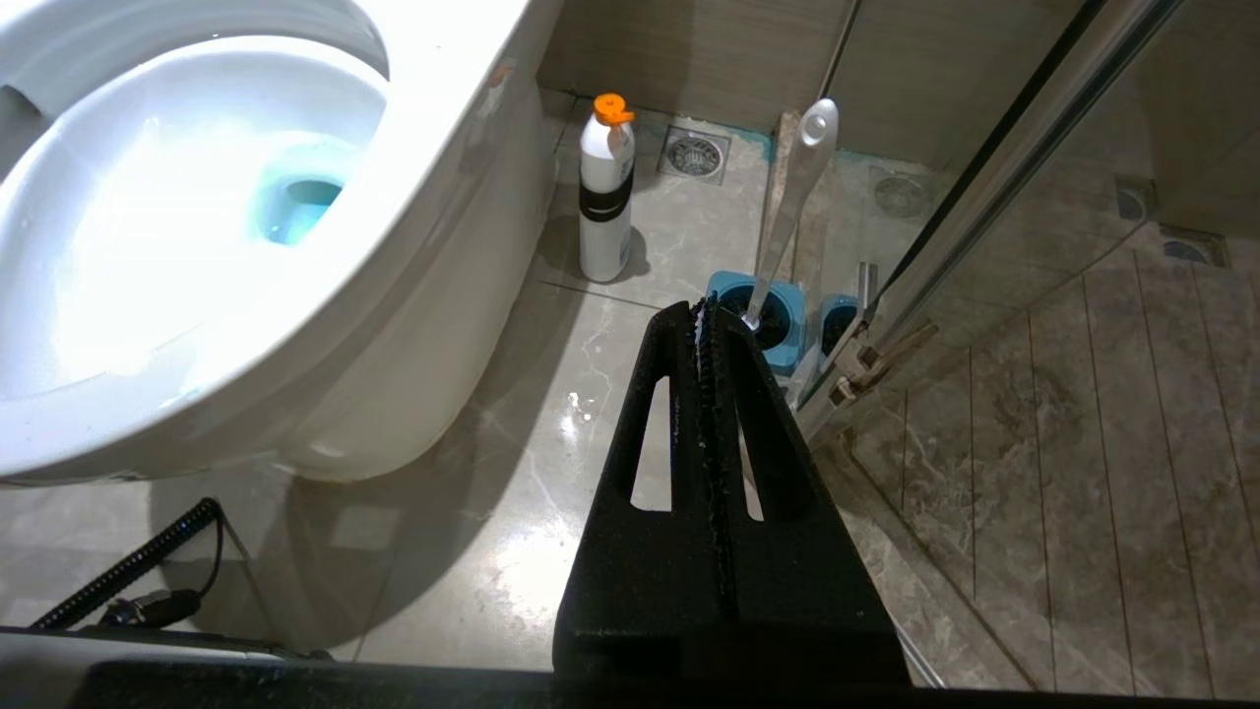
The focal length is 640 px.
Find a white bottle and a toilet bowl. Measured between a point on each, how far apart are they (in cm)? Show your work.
White bottle: pixel (605, 134), depth ≈ 63.0 cm
Toilet bowl: pixel (278, 168), depth ≈ 60.5 cm
Offset across the image ≈ 31.4 cm
Depth offset = 63.0 − 60.5 = 2.5 cm
Straight-line distance = √(offset across the image² + depth offset²) = √(31.4² + 2.5²) = 31.5 cm
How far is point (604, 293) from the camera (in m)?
0.827
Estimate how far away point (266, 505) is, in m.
0.695
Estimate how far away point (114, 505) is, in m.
0.707
